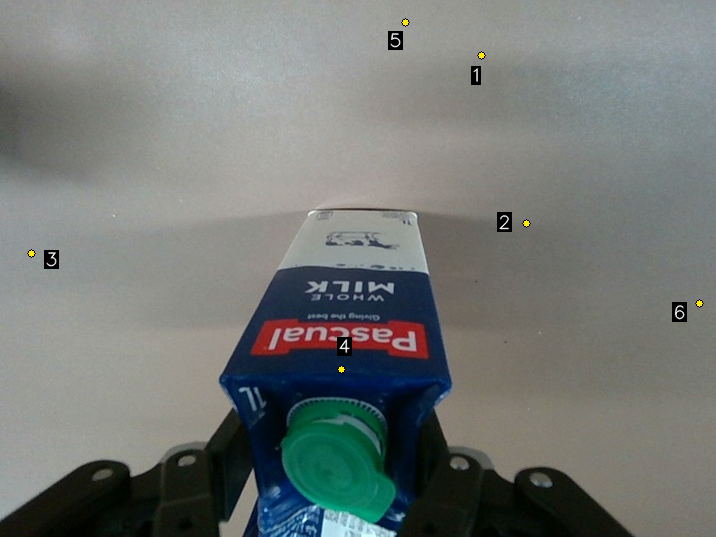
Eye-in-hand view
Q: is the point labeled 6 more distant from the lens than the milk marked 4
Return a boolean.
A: true
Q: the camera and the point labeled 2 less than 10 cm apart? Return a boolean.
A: false
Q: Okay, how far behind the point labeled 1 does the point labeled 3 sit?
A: approx. 6.3 cm
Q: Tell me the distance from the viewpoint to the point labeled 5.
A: approx. 25.5 cm
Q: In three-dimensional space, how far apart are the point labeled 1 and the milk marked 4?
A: approx. 22.1 cm
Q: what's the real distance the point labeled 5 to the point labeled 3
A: approx. 31.2 cm
